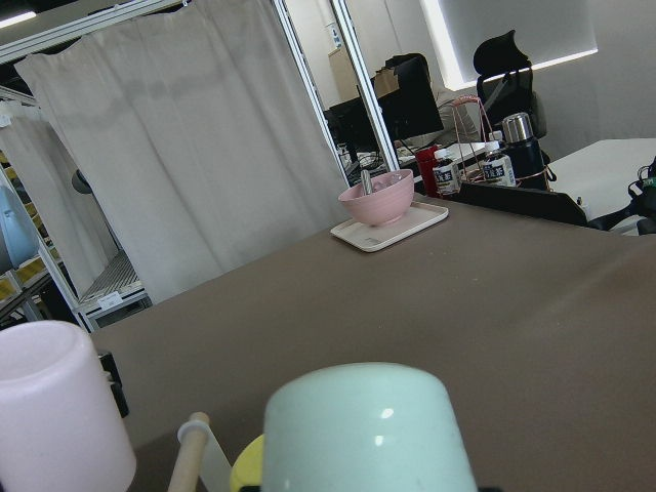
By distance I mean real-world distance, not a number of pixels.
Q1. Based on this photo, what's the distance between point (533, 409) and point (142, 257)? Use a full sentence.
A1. The distance from point (533, 409) to point (142, 257) is 65.7 inches.

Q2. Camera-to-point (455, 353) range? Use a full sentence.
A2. Point (455, 353) lies at roughly 22.4 inches from the camera.

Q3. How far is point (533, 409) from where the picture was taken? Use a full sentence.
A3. Point (533, 409) appears at a camera distance of 17.3 inches.

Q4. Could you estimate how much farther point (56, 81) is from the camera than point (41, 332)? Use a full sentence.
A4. Behind point (41, 332), at a greater camera distance, sits point (56, 81), by 57.6 inches.

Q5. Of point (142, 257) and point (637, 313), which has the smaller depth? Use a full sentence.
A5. Comparing point (142, 257) and point (637, 313), the smaller distance from the camera belongs to point (637, 313).

